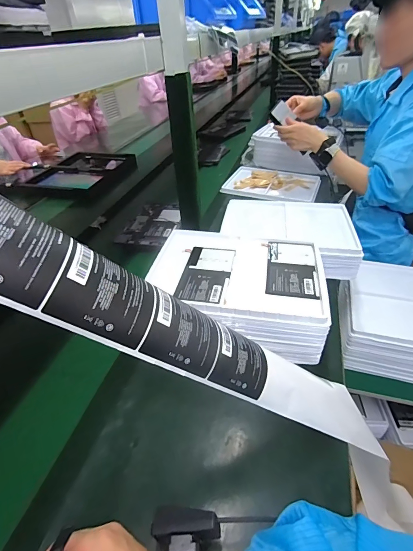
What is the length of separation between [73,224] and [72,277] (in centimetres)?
106.1

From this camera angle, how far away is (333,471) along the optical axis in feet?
1.346

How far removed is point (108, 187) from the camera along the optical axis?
4.335ft

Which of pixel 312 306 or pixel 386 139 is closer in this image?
pixel 312 306

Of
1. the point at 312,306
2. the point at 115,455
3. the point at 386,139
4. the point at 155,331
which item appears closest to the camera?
the point at 155,331

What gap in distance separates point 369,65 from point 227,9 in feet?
2.567

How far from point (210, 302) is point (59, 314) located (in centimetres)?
32.2

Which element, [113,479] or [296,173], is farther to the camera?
[296,173]

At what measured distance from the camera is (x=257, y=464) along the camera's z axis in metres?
0.415

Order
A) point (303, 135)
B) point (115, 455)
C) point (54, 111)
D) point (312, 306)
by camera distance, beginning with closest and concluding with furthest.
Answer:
point (115, 455) < point (312, 306) < point (303, 135) < point (54, 111)

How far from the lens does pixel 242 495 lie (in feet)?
1.305

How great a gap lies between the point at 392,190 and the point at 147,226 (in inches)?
27.26

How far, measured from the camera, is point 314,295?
0.534m

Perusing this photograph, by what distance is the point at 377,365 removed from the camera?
2.469ft

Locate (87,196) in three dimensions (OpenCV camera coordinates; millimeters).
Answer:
(-451, -298, 1183)

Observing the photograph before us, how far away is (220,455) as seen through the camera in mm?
425

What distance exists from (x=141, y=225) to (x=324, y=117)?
2.449ft

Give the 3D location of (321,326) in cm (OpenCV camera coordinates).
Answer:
(18.2, 8.0, 49.4)

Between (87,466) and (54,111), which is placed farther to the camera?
(54,111)

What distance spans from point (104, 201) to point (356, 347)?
3.507ft

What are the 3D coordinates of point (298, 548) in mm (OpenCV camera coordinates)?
(88, 260, 297)

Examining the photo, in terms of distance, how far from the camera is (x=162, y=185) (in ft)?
3.666

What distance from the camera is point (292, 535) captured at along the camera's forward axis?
30.7 centimetres
